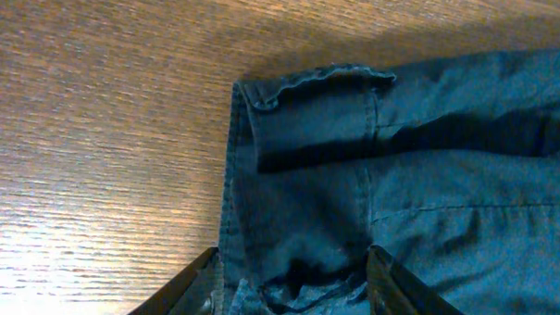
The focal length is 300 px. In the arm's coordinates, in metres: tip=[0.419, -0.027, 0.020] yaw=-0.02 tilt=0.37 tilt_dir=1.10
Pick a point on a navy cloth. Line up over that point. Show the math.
Navy cloth: pixel (420, 159)
Spot straight below the gripper: (293, 259)
Gap right in the image ≈ 0.047 m
Gap up in the image ≈ 0.031 m
Image right, in the arm's axes = (cos(yaw), sin(yaw)) = (cos(-0.02), sin(-0.02)) = (1.000, -0.020)
Image up, in the arm's axes = (-sin(yaw), cos(yaw)) = (0.020, 1.000)
Move = gap right × image right + gap up × image up = 0.047 × (1.000, -0.020) + 0.031 × (0.020, 1.000) = (0.048, 0.030) m
Target = tip + move = (0.419, -0.027) + (0.048, 0.030) = (0.467, 0.003) m
Distance to move = √(0.048² + 0.030²) = 0.057 m
Lined up to begin with (within 0.02 m)? 0.057 ≥ 0.02, so no
